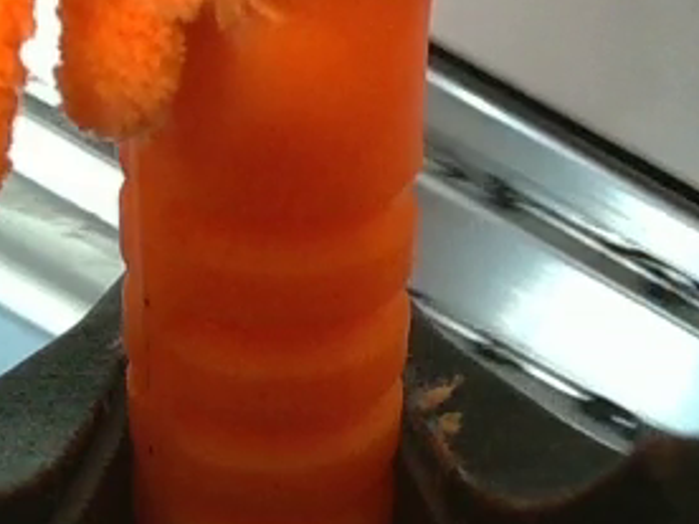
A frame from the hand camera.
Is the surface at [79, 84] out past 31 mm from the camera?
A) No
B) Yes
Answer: B) Yes
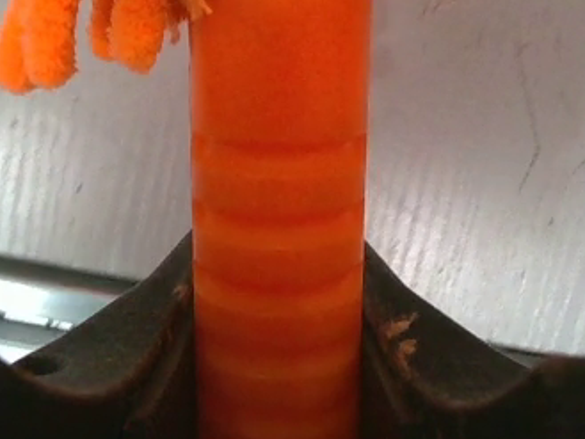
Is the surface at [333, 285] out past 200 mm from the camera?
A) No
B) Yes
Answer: A) No
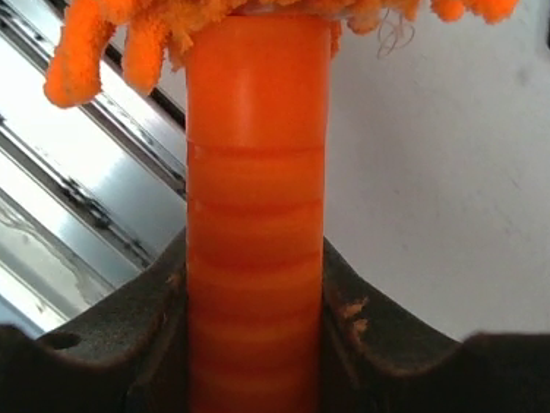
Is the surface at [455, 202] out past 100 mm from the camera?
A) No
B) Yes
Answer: B) Yes
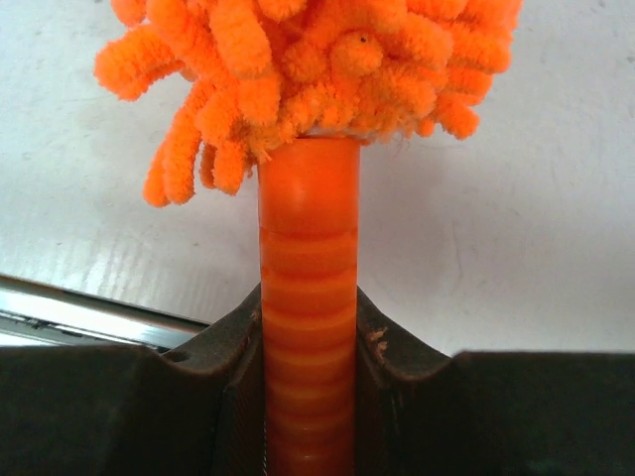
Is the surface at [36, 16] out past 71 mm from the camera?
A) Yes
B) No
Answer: A) Yes
